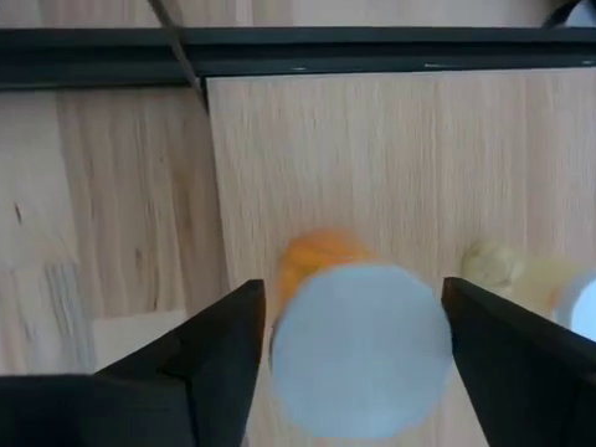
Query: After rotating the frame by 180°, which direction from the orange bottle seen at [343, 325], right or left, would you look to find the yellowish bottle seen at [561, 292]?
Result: Left.
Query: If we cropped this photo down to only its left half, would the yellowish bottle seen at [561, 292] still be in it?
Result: No.
